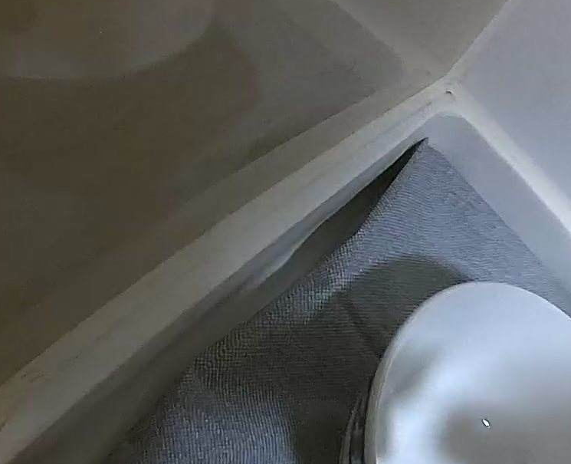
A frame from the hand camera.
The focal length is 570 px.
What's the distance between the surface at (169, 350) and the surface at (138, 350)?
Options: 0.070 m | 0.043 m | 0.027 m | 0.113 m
0.043 m
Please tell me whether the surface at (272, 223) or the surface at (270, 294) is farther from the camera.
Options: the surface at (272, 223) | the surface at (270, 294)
the surface at (270, 294)
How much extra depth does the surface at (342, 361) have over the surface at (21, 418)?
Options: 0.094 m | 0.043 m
0.094 m
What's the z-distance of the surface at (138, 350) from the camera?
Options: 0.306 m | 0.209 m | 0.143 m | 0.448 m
0.143 m
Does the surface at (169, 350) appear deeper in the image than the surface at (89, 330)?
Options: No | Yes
Yes
